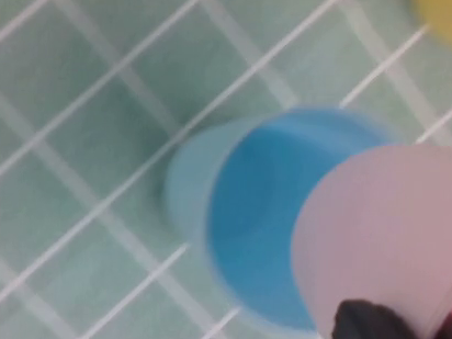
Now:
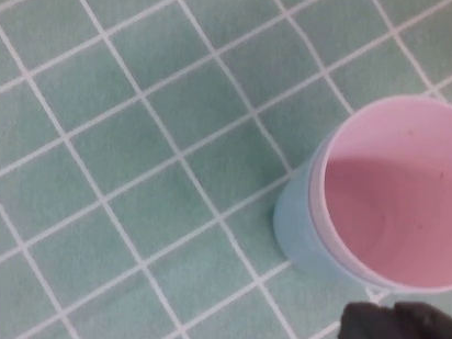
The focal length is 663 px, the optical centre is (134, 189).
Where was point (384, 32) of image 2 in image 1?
out of view
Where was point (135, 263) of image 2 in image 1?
[7, 283]
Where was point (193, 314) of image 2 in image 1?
[88, 324]
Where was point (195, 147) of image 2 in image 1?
[52, 125]
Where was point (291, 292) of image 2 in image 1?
[195, 274]
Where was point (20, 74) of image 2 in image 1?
out of view
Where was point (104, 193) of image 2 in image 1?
out of view
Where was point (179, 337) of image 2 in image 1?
out of view
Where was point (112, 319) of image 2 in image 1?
out of view
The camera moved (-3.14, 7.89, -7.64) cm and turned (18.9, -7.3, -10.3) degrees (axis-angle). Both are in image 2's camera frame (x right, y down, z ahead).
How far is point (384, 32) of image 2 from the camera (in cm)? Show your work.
Same point in image 1: out of view, so can't triangulate
Depth ≈ 34.6 cm
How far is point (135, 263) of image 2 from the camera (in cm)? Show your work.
Same point in image 1: (7, 283)
Lens distortion: small
Without the rotation = (7, 283) rotated by (-18.9, 7.3, 10.3) degrees = (48, 501)
Parallax in y = 501 − 263 = 238 px
Pixels from centre = 501 − 189 = 312 px
Depth = (focal length × move down − pixels from centre × move ahead) ÷ parallax = (663 × 7.89 − 312 × (-7.64)) ÷ 238 = (5231.07 − (-2383.68)) ÷ 238 = 7614.75 ÷ 238 = 32.0 cm
